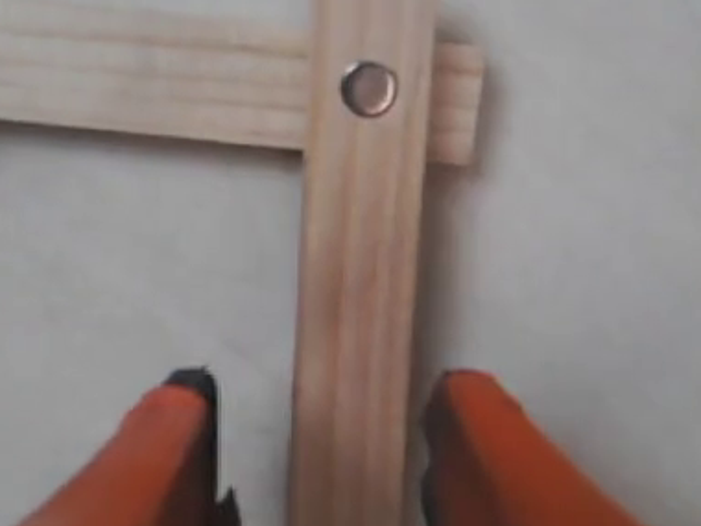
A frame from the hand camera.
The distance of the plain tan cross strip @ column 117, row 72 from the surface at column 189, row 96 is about 1.1 cm.
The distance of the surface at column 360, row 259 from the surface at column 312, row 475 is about 3.2 cm.
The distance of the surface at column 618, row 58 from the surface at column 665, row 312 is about 4.1 cm.
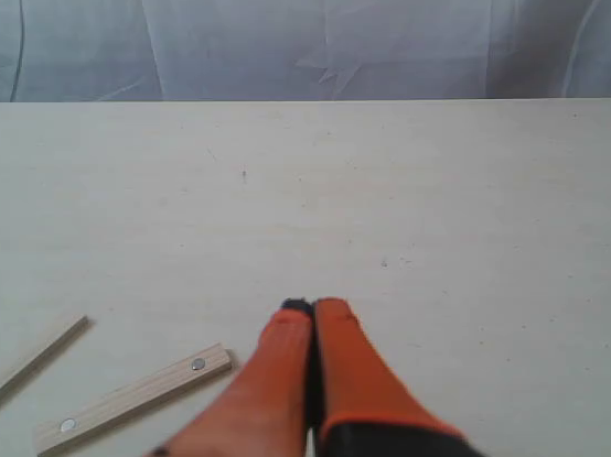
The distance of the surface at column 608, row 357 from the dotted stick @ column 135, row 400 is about 28.6 cm.
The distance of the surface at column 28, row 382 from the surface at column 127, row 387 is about 6.2 cm.
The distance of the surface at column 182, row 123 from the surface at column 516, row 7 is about 42.5 cm.
